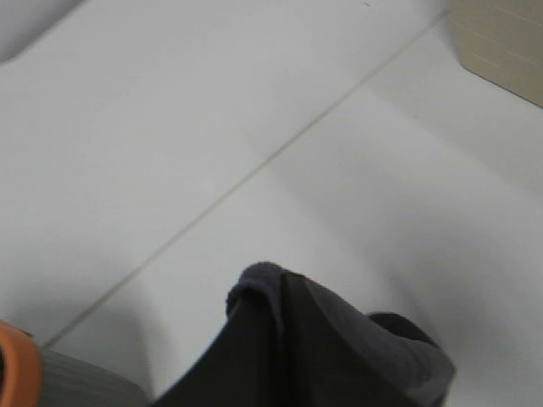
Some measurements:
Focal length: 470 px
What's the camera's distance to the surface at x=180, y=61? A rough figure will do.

Roughly 73 centimetres.

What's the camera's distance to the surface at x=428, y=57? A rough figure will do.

Roughly 57 centimetres.

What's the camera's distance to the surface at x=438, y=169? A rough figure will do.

Roughly 50 centimetres.

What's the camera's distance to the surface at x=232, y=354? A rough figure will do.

Roughly 8 centimetres.

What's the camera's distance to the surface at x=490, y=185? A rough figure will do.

Roughly 47 centimetres.

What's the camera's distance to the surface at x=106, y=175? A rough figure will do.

Roughly 69 centimetres.

